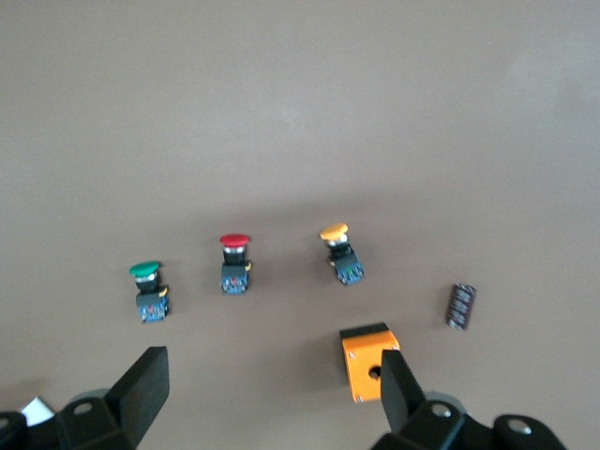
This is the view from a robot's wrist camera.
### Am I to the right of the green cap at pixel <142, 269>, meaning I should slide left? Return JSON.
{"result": true}

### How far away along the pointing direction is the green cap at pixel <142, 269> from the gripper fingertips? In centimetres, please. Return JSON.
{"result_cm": 32.4}

